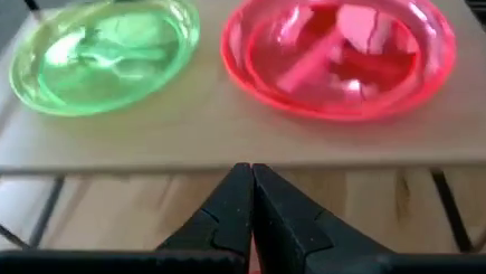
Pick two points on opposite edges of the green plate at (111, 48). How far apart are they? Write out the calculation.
True size ≈ 15.3 cm
Edges: (11, 84), (199, 24)
Size in pixels = sqrt((199 - 11)^2 + (84 - 24)^2) = 197 px
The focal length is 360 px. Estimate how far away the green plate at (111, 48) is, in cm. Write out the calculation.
Distance from the camera = focal length * true size / size in pixels = 360 * 15.3 / 197 = 28.0 cm
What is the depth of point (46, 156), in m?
0.240
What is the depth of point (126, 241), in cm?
35.3
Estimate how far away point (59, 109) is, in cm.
25.5
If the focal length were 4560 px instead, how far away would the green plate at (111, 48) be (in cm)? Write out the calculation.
Distance from the camera = focal length * true size / size in pixels = 4560 * 15.3 / 197 = 354.2 cm
